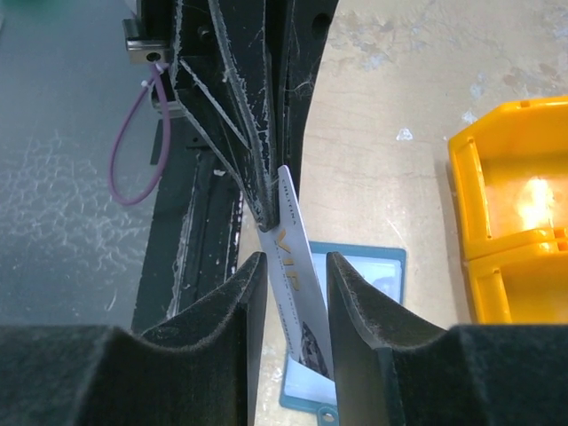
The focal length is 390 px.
Quick one: how much further out is the surface at [177, 51] than the surface at [260, 24]? Measure in centimeters. Return JSON.
Answer: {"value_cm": 2.8}
Measure the straight-line distance from the surface at [551, 291] to the surface at [50, 37]. Measure in centimeters. Return JSON.
Answer: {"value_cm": 76.7}
Can you tell if the surface at [50, 37] is closer to the camera than the surface at [480, 77]? Return JSON.
Answer: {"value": false}
I'd like the distance from the camera to the surface at [411, 240]. Measure in centimeters. Return JSON.
Answer: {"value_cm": 37.2}
camera to the surface at [551, 291] distance pls
Measure in centimeters. Return JSON.
Answer: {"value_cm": 32.1}
